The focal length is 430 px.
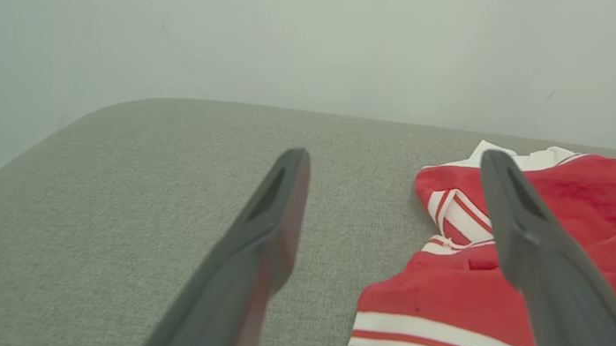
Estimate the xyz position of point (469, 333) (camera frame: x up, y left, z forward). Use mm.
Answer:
(-80, -80, 204)

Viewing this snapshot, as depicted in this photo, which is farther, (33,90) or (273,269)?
(33,90)

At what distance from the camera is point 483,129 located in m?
0.63

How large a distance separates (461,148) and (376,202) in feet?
0.46

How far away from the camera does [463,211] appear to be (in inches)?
10.76

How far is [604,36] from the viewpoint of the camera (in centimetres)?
53.4

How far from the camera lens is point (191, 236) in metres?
0.30

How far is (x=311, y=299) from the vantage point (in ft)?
0.84

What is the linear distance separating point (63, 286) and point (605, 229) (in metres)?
0.36

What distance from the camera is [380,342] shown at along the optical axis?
0.22m

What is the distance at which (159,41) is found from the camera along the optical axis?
2.173 ft

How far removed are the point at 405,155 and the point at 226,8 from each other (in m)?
0.38

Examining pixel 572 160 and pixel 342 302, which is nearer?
pixel 342 302

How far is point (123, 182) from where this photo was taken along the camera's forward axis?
364 millimetres

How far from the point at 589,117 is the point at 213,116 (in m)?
0.55

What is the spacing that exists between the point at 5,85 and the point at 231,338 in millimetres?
847

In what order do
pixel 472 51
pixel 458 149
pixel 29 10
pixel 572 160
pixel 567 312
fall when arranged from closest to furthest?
pixel 567 312 → pixel 572 160 → pixel 458 149 → pixel 472 51 → pixel 29 10

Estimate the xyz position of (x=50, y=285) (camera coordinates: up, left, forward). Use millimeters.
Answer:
(-66, 149, 274)

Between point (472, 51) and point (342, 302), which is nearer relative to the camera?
point (342, 302)

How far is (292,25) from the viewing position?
613 millimetres

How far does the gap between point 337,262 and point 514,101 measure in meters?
0.47

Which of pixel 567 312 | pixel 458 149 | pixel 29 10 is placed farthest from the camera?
pixel 29 10

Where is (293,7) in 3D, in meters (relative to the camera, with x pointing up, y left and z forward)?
(0.236, 0.020, 0.600)
